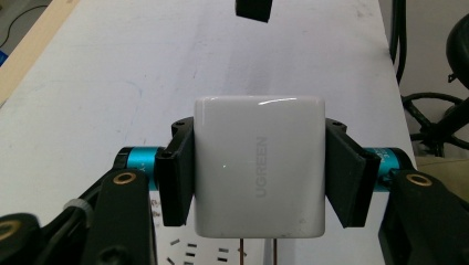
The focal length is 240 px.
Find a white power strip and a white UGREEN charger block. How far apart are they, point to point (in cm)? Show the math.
White power strip: pixel (185, 248), depth ≈ 18.5 cm
White UGREEN charger block: pixel (259, 135), depth ≈ 9.0 cm
Difference across the image ≈ 10.1 cm
Depth difference = 18.5 - 9.0 = 9.5 cm
Distance = sqrt(difference across the image^2 + depth difference^2) = sqrt(10.1^2 + 9.5^2) = 13.9 cm
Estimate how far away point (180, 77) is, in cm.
31.0
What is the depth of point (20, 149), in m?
0.289
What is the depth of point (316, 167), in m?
0.091
